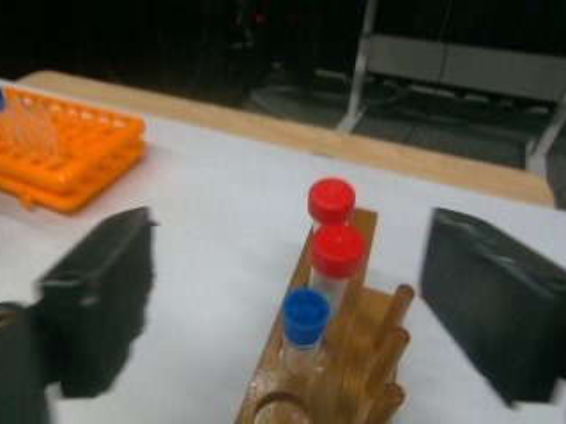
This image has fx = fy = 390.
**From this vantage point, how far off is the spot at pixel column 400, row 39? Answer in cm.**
156.6 cm

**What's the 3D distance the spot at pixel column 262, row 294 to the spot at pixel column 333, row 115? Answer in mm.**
1694 mm

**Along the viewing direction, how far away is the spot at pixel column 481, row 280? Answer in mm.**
79 mm

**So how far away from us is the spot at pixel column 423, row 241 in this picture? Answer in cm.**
34.6 cm

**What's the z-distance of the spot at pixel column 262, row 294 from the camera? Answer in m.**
0.291 m

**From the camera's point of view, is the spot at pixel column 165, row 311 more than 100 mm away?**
yes

